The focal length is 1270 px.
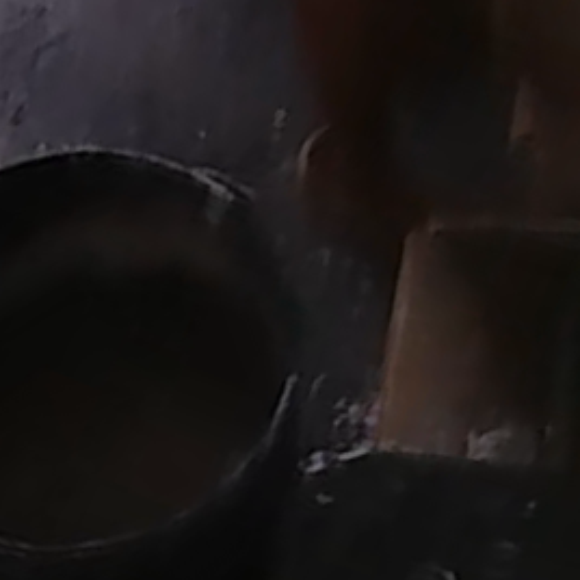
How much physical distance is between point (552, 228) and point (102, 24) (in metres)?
0.803

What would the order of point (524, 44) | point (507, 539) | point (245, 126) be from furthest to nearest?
point (245, 126), point (524, 44), point (507, 539)

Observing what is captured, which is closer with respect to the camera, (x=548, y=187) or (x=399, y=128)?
(x=548, y=187)

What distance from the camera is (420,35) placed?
152.4 centimetres

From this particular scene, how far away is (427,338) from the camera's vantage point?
125.0cm

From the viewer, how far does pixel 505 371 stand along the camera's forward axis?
3.987 ft

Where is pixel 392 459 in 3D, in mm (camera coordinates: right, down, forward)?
(39, 64, 473)

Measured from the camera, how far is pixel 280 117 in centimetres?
156.1

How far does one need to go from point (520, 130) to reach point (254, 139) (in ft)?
1.119

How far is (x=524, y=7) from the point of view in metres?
1.337

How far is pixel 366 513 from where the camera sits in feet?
1.518

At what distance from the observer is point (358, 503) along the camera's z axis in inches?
18.31

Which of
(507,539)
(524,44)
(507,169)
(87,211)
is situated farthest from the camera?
(507,169)

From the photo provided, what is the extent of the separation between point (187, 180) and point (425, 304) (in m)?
0.280

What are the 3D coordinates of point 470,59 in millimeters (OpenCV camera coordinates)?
(227, -289, 1590)

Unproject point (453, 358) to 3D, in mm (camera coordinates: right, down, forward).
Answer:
(162, 67, 1242)

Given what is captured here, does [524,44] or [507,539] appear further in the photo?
[524,44]

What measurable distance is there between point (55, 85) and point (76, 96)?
3.0 cm

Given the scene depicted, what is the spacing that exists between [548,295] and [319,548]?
0.739 m

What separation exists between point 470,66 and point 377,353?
1.641ft

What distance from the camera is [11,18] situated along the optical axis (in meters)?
1.643

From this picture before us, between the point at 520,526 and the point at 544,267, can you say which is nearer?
the point at 520,526

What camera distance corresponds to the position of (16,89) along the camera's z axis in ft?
5.205
